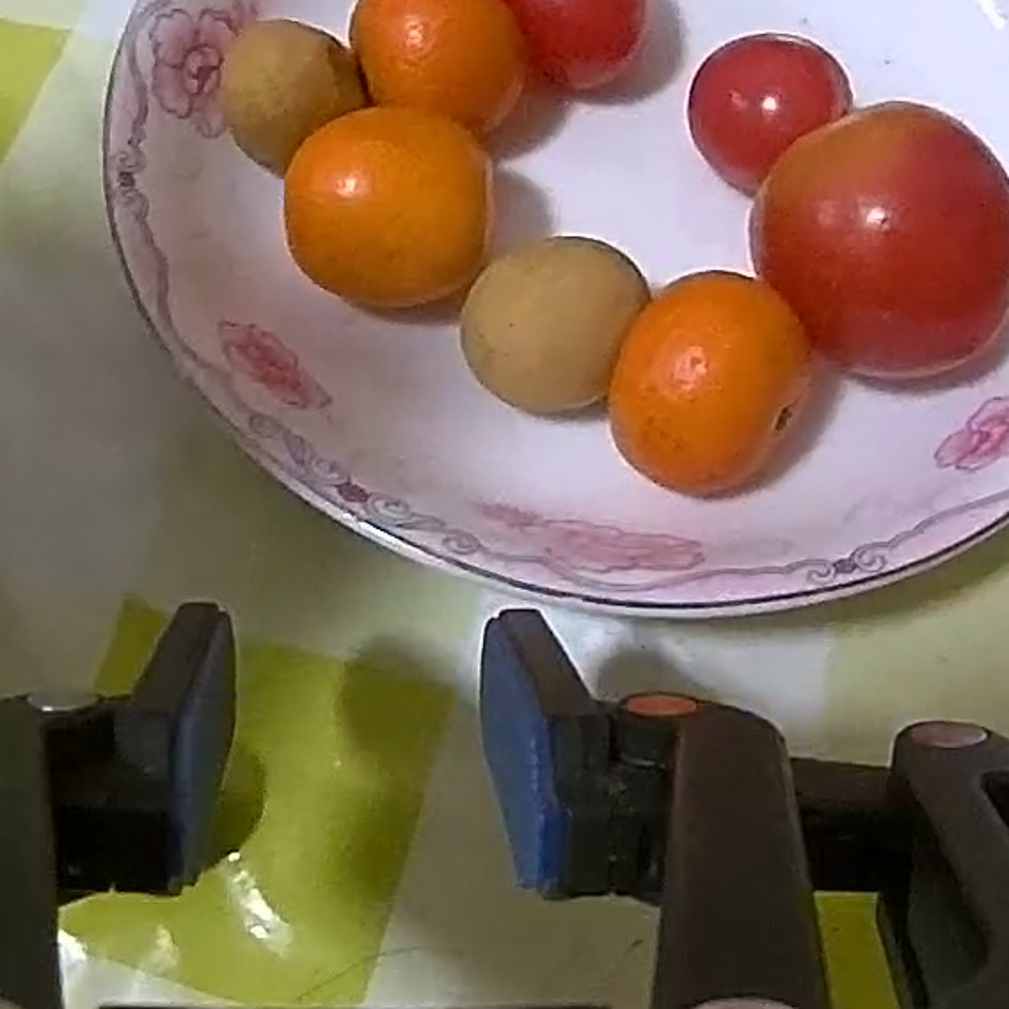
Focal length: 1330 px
Input: If I'm looking into the lens and want the red tomato near (889, 226) moved next to the small brown fruit near (542, 322), do I move it to my left or right?
Output: right
Input: With zero at the image's left edge, would a horizontal ruler reading at the small brown fruit near (542, 322) exceed one at the red tomato near (889, 226)?
Output: no
